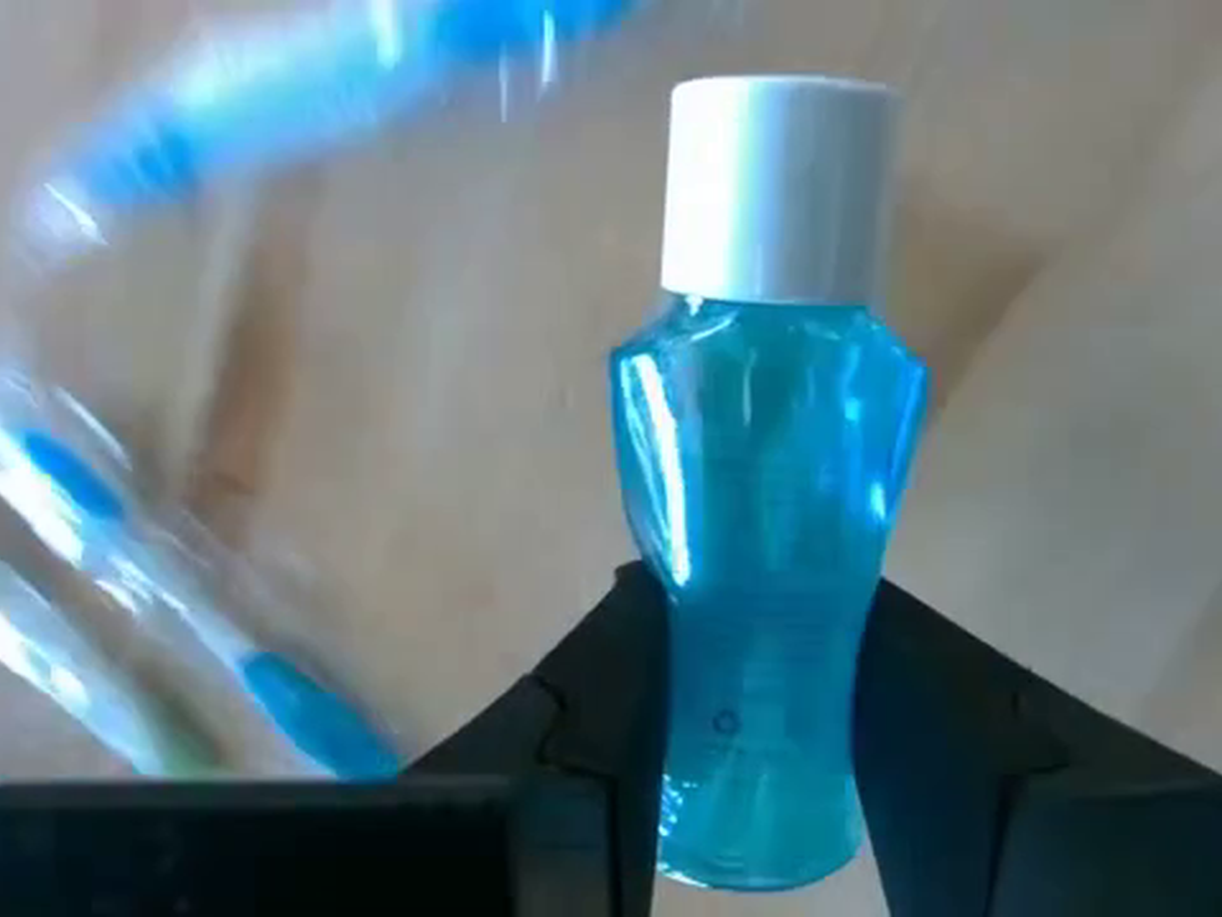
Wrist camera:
Would you say the white cap is wider than 0.04 m? Write 1 for yes and 0 for no. 0
How far away does the white cap sit from the point where this was shot? Report lengths in metres. approx. 0.075 m
